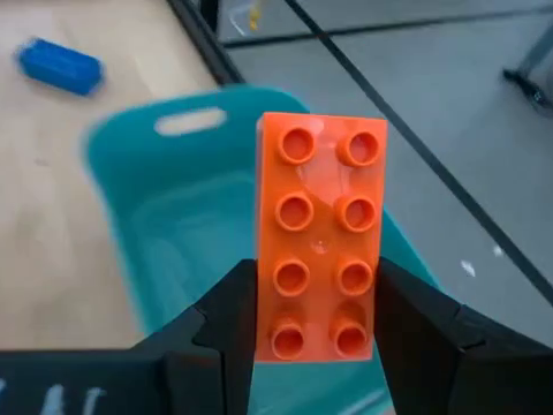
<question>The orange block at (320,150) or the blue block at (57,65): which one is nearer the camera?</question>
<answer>The orange block, by the look of it.</answer>
